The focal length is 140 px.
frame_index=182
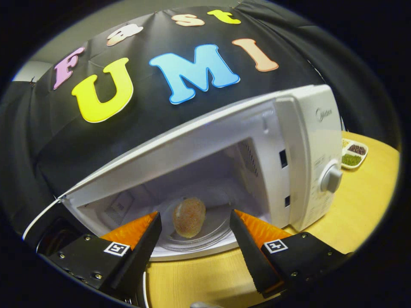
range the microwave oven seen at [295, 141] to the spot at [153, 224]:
17 cm
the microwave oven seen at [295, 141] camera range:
12 cm
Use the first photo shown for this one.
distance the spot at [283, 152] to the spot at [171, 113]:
45 cm
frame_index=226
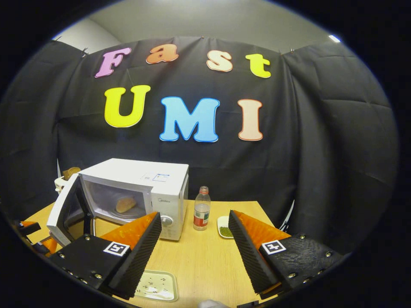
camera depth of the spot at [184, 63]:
70 cm
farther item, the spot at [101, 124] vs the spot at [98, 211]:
the spot at [101, 124]
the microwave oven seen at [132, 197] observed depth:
46 cm
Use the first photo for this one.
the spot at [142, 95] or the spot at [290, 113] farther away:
the spot at [142, 95]
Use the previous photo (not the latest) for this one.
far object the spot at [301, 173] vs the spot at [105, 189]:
the spot at [301, 173]
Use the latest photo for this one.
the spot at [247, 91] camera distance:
75 cm
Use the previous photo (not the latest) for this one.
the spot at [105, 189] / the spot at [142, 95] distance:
49 cm
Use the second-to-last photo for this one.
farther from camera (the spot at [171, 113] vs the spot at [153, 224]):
the spot at [171, 113]
